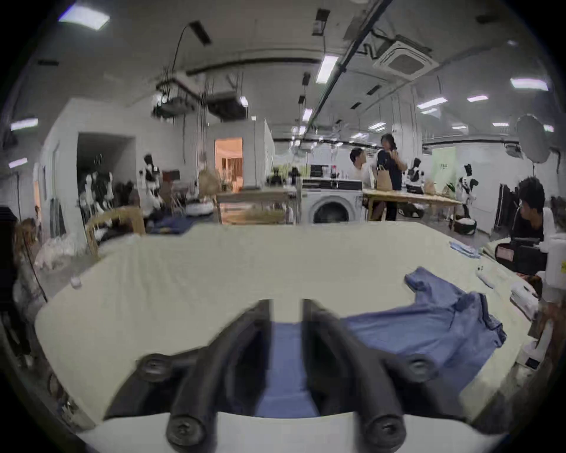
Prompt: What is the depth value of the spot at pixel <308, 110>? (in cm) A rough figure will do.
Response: The spot at pixel <308, 110> sits about 553 cm away.

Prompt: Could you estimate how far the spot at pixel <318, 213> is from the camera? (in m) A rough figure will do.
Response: 1.51 m or so.

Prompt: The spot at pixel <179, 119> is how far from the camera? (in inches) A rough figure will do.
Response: 179 in, roughly.

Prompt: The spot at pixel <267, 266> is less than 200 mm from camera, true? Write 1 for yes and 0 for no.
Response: 0

